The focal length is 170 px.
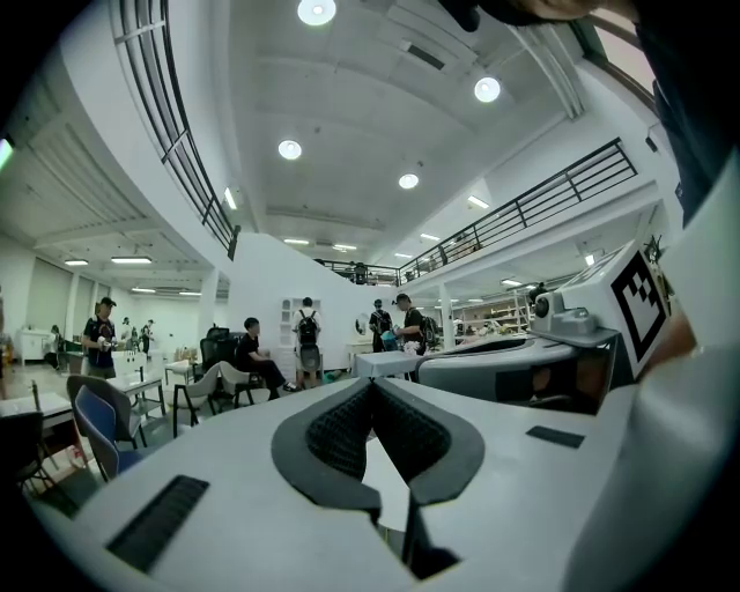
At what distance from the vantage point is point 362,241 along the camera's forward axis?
9951 mm

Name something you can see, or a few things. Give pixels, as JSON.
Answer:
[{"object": "railed gallery", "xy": [544, 200]}]

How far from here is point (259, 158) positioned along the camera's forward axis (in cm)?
411.5

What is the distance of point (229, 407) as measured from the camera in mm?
1937

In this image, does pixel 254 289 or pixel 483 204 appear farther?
pixel 483 204

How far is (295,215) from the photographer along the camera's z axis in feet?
24.400

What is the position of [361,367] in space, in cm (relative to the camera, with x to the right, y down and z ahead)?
(-10.2, 110.1, 233.8)

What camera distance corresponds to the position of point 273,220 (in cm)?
750.6

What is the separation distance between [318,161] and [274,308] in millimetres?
4757

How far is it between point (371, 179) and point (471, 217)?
15.856ft

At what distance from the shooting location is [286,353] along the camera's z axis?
12.595 ft

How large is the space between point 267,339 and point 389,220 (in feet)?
23.876

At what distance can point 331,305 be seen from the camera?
4.978 m

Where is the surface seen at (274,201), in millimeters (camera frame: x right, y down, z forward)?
(-3921, -3654, 6359)

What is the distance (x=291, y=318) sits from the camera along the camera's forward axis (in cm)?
433.0

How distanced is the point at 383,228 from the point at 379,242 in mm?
1297

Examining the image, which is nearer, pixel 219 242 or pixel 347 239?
pixel 219 242

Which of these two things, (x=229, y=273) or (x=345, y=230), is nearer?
(x=229, y=273)
